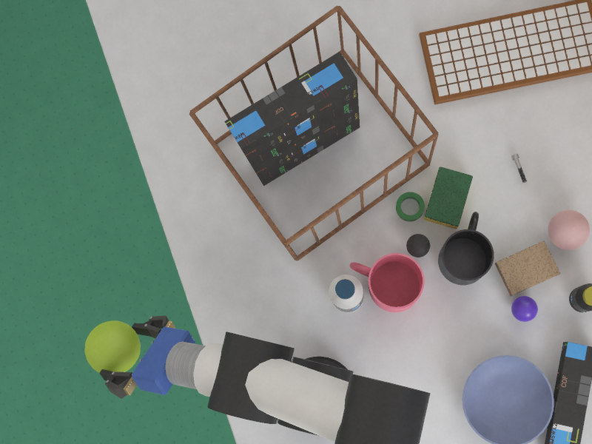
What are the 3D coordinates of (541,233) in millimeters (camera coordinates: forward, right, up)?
(1606, 414, -19)

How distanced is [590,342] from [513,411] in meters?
0.17

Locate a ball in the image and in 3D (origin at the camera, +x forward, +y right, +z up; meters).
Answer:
[418, 245], at (1.580, 0.204, -0.039)

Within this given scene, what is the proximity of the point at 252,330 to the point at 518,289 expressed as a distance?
45.0 cm

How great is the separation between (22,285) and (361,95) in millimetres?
1223

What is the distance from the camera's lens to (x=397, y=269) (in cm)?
161.2

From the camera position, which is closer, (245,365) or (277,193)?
(245,365)

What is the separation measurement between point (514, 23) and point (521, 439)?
70.5 cm

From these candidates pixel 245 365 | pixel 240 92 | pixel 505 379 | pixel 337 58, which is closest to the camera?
pixel 245 365

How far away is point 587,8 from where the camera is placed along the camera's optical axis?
1.64m

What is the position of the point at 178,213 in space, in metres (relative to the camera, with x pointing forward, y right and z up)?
(1.661, -0.205, 0.015)

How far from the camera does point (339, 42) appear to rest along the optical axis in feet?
5.53

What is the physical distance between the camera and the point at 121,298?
245.3 centimetres

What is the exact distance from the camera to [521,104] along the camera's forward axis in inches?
64.63

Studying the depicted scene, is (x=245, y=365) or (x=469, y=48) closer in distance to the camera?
(x=245, y=365)

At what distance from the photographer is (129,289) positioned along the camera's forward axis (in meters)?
2.46

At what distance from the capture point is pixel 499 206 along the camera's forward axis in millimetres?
1618

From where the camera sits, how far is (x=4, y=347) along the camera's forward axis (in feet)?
8.06
